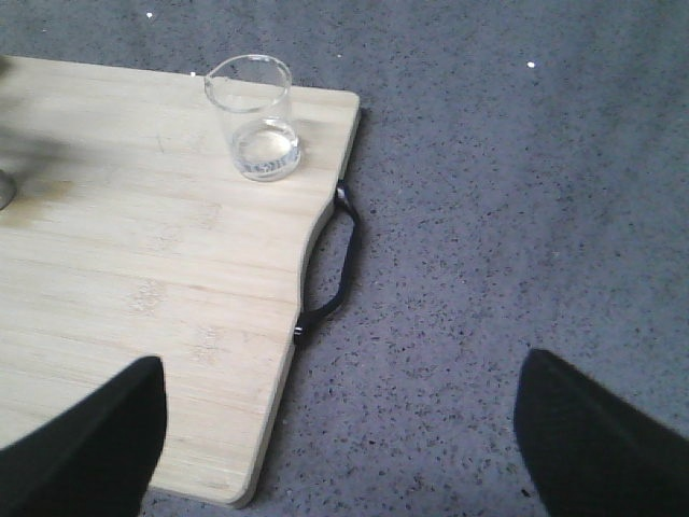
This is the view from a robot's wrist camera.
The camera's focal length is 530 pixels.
- Lateral offset, tool tip to the cutting board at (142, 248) (centimeters)? Format: JSON Use signs: + is right.
- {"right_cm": -12}
- How far must you still advance to be level with the cutting board (centimeters)? Format: JSON
- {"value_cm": 19}
